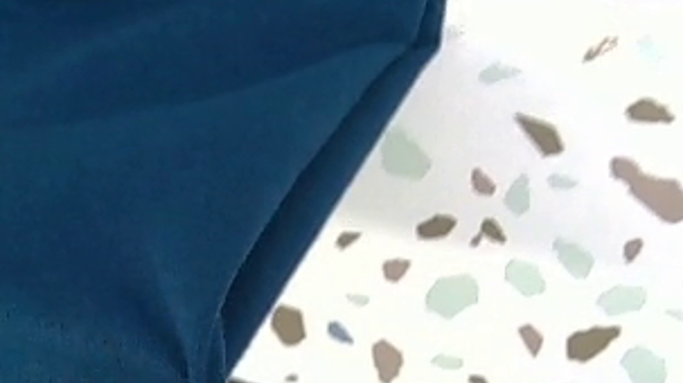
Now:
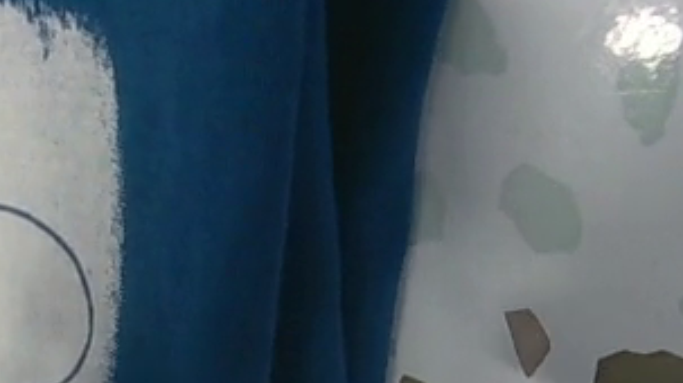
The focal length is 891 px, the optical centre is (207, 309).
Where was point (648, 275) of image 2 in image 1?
out of view
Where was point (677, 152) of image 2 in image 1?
out of view
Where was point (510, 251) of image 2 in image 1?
out of view
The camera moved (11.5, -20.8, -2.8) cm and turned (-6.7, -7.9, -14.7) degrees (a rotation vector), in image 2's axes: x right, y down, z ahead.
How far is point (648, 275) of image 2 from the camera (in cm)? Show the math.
Same point in image 1: out of view, so can't triangulate
Depth by eye ≈ 13.6 cm
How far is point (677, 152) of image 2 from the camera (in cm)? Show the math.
Same point in image 1: out of view, so can't triangulate
Depth by eye ≈ 12.4 cm
